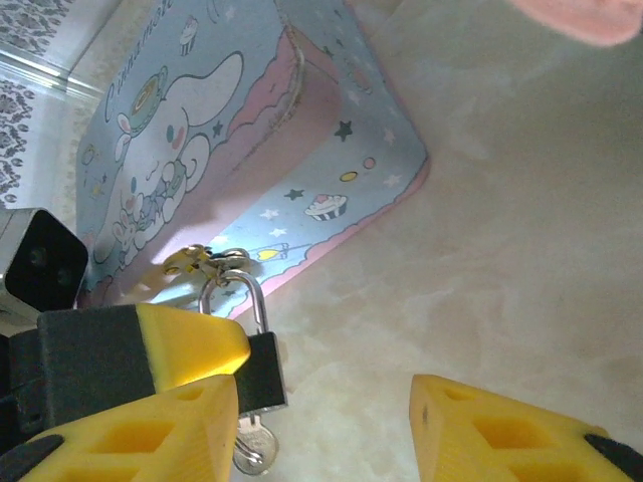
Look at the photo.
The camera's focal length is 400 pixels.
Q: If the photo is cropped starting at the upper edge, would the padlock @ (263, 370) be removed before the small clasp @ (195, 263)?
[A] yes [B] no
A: B
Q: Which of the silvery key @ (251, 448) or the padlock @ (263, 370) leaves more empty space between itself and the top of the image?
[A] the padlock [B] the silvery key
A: B
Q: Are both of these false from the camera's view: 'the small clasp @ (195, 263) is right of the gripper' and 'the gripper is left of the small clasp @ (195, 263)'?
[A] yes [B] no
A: A
